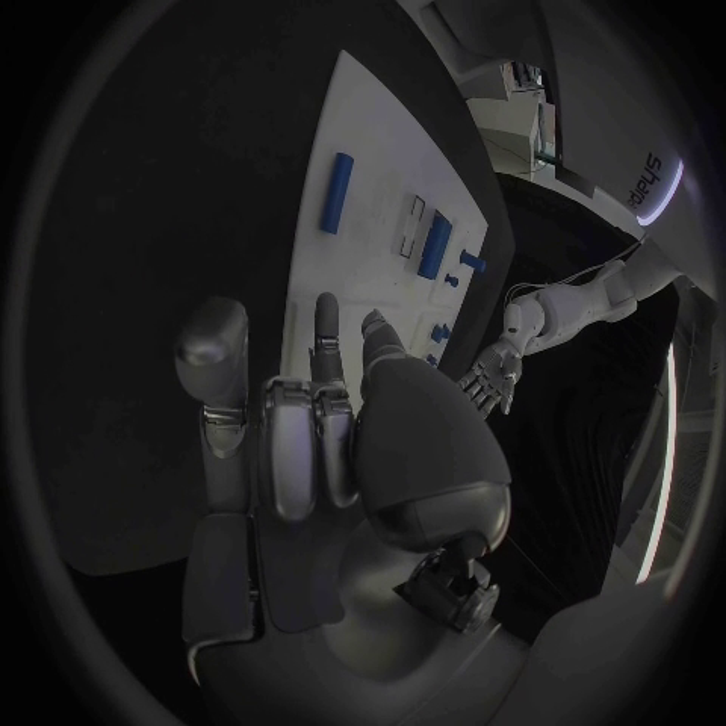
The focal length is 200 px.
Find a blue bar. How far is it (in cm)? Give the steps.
Position in the image: (344, 165)
Opposite edges: (327, 232), (345, 154)
Size in the image = √((345 − 327)² + (232 − 154)²) = 80 px
Real size ≈ 5.2 cm
Distance from the camera = focal length × real size / size in the image = 200 × 5.2 / 80 = 13.0 cm
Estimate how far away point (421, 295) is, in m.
0.286
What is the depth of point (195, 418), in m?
0.155
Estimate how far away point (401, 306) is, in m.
0.267
